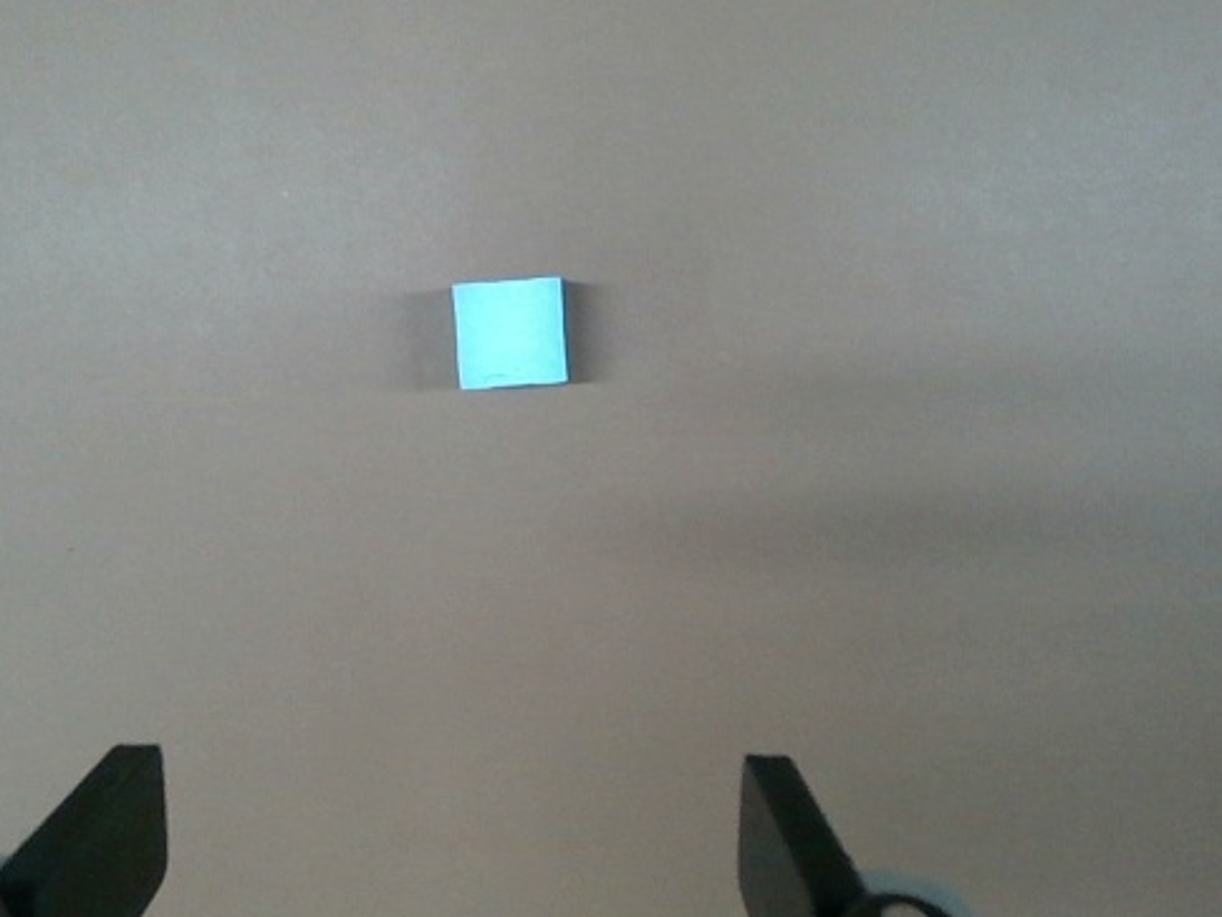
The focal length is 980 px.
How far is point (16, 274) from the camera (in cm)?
61.4
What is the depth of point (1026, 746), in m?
0.635
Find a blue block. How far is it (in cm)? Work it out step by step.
Pixel: (511, 322)
Edge pixels: (458, 337), (564, 329)
Apparent span = sqrt((564 - 458)^2 + (337 - 329)^2) = 106 px
Physical span: about 5.9 cm
Distance from the camera = focal length * physical span / apparent span = 980 * 5.9 / 106 = 54.5 cm
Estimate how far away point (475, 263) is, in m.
0.604
